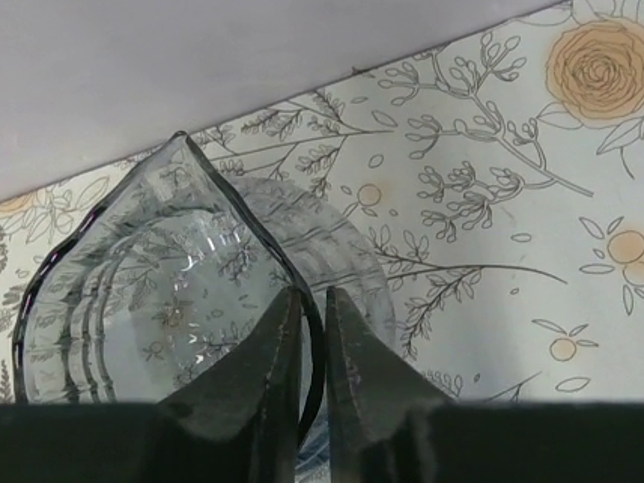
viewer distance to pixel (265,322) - 11.8 cm.
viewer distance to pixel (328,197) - 23.6 cm.
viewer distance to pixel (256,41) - 20.0 cm.
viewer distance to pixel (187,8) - 17.3 cm.
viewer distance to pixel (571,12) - 22.1 cm.
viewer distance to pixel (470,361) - 21.6 cm.
